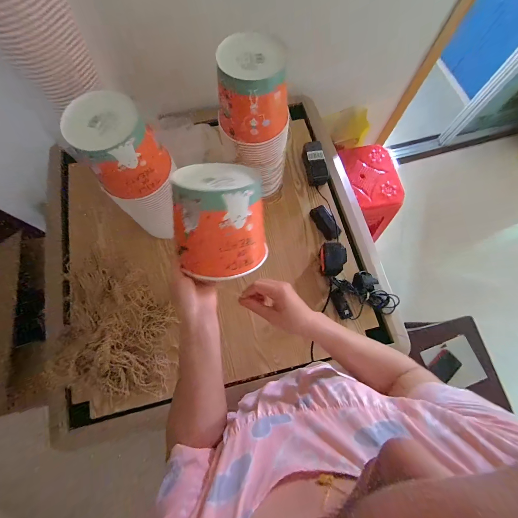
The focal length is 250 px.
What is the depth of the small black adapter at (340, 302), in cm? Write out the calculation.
Edge pixels: (333, 289), (347, 319)
Actual size ≈ 8.8 cm
Size in pixels = √((347 - 333)² + (319 - 289)²) = 33 px
Distance from the camera = focal length · actual size / size in pixels = 250 · 8.8 / 33 = 66.7 cm
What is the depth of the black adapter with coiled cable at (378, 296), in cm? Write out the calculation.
Edge pixels: (353, 276), (394, 310)
Actual size ≈ 14.4 cm
Size in pixels = √((394 - 353)² + (310 - 276)²) = 53 px
Distance from the camera = focal length · actual size / size in pixels = 250 · 14.4 / 53 = 67.9 cm
